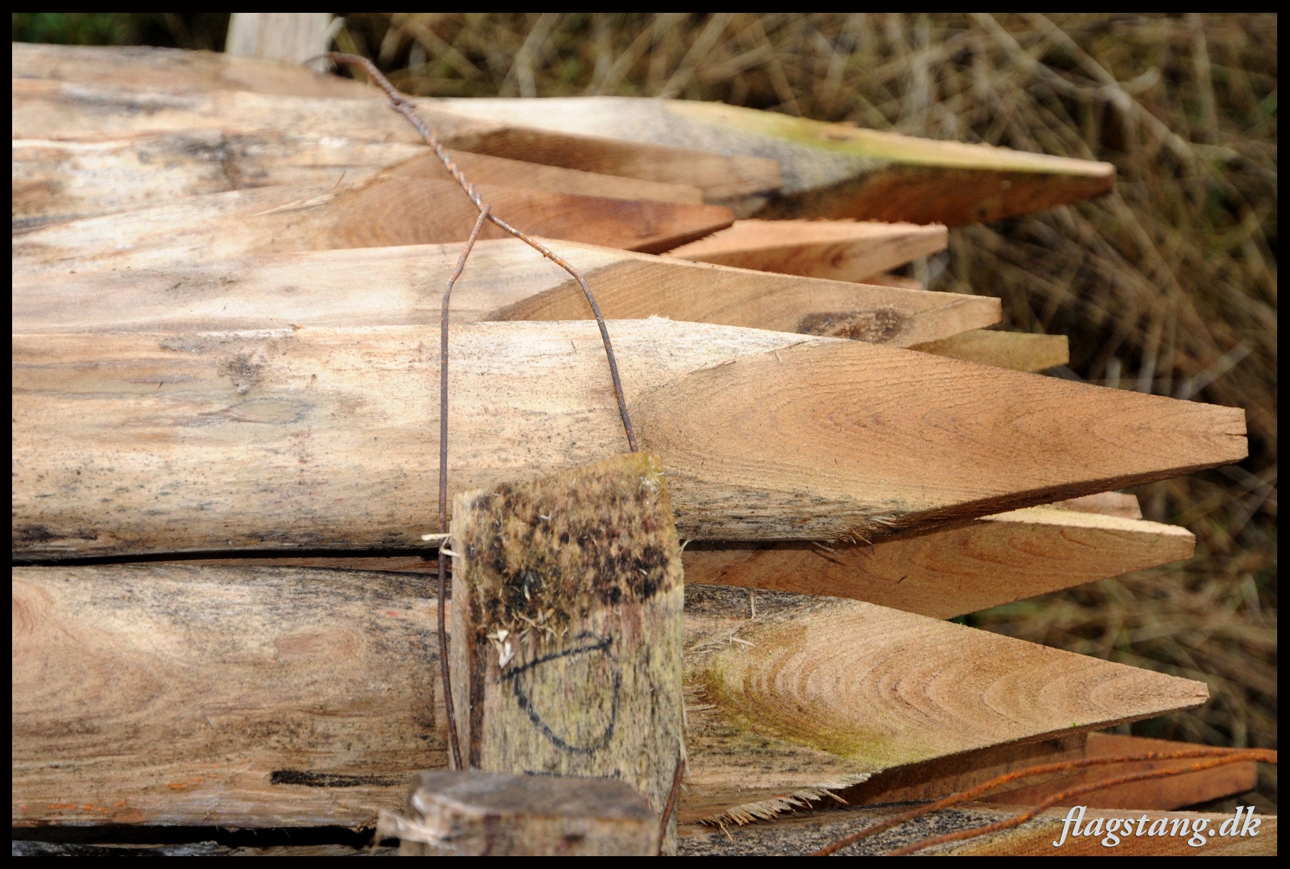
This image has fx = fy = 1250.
Input: The pointed wooden stake at pixel x=535, y=418 — depth? No need to be exact.
Output: 16 inches
